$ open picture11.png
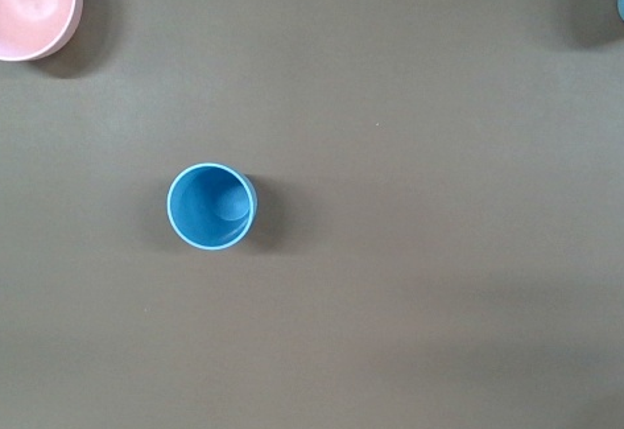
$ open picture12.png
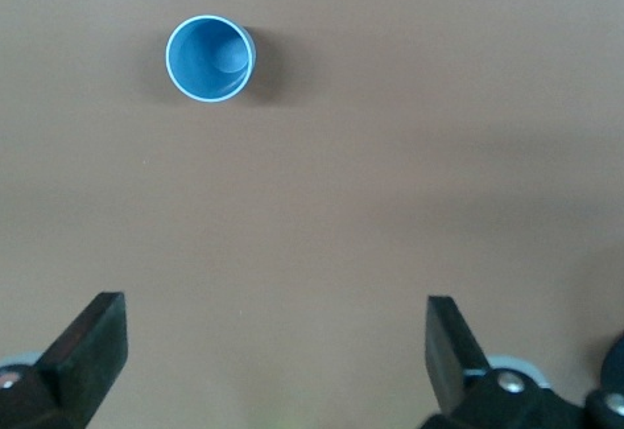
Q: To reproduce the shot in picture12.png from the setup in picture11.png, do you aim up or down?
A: down
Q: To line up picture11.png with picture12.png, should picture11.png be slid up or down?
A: up
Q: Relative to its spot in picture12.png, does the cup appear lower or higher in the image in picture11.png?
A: lower
